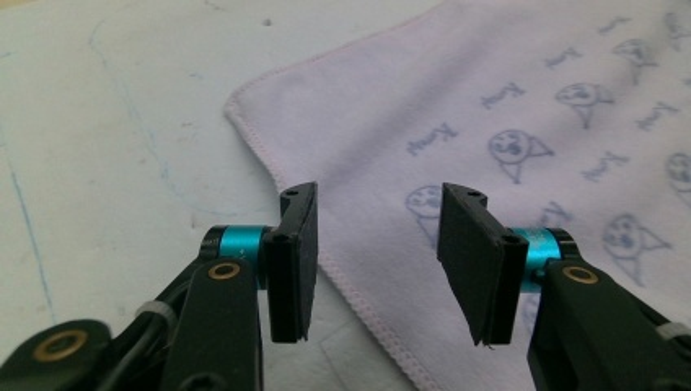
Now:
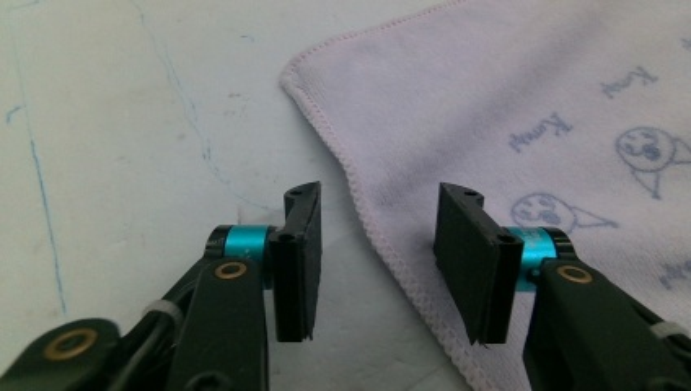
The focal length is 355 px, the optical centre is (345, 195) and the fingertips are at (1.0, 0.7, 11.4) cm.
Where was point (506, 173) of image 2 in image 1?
[403, 172]
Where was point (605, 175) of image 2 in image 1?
[480, 168]
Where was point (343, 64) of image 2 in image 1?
[275, 94]
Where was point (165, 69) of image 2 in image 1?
[126, 106]
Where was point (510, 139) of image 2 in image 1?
[408, 146]
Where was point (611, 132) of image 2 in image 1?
[487, 135]
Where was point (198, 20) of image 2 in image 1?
[153, 63]
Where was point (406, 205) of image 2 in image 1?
[324, 203]
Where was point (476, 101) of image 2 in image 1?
[381, 118]
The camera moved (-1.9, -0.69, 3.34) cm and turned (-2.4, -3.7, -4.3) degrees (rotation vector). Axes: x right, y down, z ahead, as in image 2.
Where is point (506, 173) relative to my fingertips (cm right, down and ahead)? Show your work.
Match in image 1: (403, 172)
Lens distortion: small
Corrected for the turn = (403, 172) rotated by (2.4, 3.7, 4.3) degrees = (429, 162)
Shift in x = 429 - 506 = -77 px
Pixels from centre = 429 - 345 = 84 px
Depth = (focal length · move right - pixels from centre · move ahead) / shift = (355 · (-1.9) - 84 · 3.34) / (-77) = (-674.5 - 280.56) / (-77) = -955.06 / (-77) = 12.4 cm
Right of the camera = (x - centre x) · depth / focal length = (506 - 345) · 12.4 / 355 = 5.6 cm
Down from the camera = (y - centre y) · depth / focal length = (173 - 195) · 12.4 / 355 = -0.8 cm
Offset = (right, down, depth) - fingertips = (5.6, -0.8, 12.4) - (1.0, 0.7, 11.4) = (4.6, -1.5, 1.0) cm
Is that point where the fingertips would close? maybe
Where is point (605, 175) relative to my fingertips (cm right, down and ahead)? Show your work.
Match in image 1: (480, 168)
Lens distortion: small
Corrected for the turn = (480, 168) rotated by (2.4, 3.7, 4.3) degrees = (510, 163)
Shift in x = 510 - 605 = -95 px
Pixels from centre = 510 - 345 = 165 px
Depth = (focal length · move right - pixels from centre · move ahead) / shift = (355 · (-1.9) - 165 · 3.34) / (-95) = (-674.5 - 551.1) / (-95) = -1225.6 / (-95) = 12.9 cm
Right of the camera = (x - centre x) · depth / focal length = (605 - 345) · 12.9 / 355 = 9.4 cm
Down from the camera = (y - centre y) · depth / focal length = (175 - 195) · 12.9 / 355 = -0.7 cm
Offset = (right, down, depth) - fingertips = (9.4, -0.7, 12.9) - (1.0, 0.7, 11.4) = (8.4, -1.4, 1.5) cm
Is that point where the fingertips would close? no
